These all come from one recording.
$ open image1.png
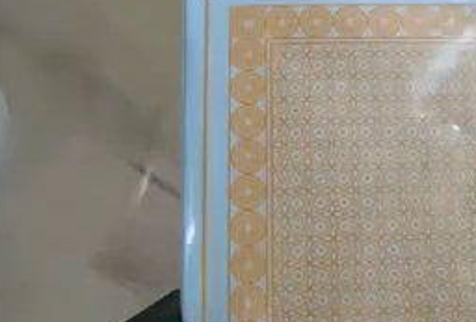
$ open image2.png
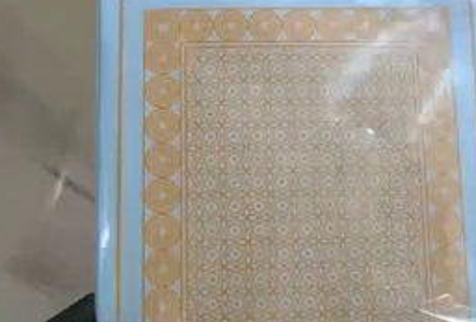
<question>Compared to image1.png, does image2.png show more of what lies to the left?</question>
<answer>No.</answer>
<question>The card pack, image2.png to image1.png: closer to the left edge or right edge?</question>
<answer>Right edge.</answer>
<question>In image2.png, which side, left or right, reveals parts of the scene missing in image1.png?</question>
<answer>Right.</answer>
